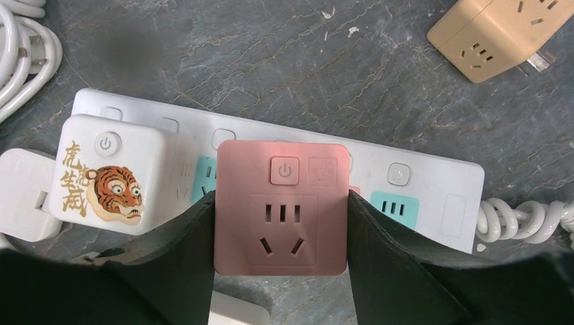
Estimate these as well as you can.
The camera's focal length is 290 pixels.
Can you tell me which is farther away, point [301, 236] or point [141, 254]? Reply in plain English.

Checking point [301, 236] against point [141, 254], the farther from the camera turns out to be point [301, 236].

Please determine how far apart point [327, 58] and point [363, 267] are. Reply in plain English.

Going straight from point [327, 58] to point [363, 267] covers 7.1 inches.

What depth does the camera see point [104, 136] at? Reply in plain English.

Judging by eye, point [104, 136] is 5.8 inches from the camera.

Tell me how far into the scene point [112, 218] sits, measured from the camera. Reply in plain English.

In this image, the depth of point [112, 218] is roughly 5.7 inches.

